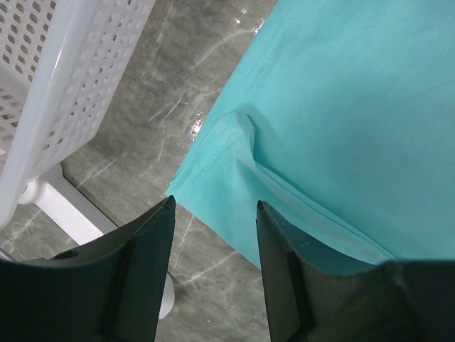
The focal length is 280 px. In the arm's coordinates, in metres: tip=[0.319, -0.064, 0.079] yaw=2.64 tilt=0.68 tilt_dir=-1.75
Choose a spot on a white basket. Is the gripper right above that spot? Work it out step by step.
White basket: pixel (67, 49)
Where the gripper would land: (241, 176)
Error right in the picture ~ -0.055 m
Error up in the picture ~ 0.075 m
Picture right, in the arm's axes = (cos(yaw), sin(yaw)) = (cos(2.64), sin(2.64)) = (-0.877, 0.481)
Picture up, in the arm's axes = (-sin(yaw), cos(yaw)) = (-0.481, -0.877)
Move = error right * picture right + error up * picture up = -0.055 * (-0.877, 0.481) + 0.075 * (-0.481, -0.877) = (0.012, -0.092) m
New position = tip + move = (0.319, -0.064) + (0.012, -0.092) = (0.331, -0.156) m
Distance to move = sqrt(0.012**2 + (-0.092)**2) = 0.093 m
Lined up (within 0.02 m)? 0.093 >= 0.02, so no
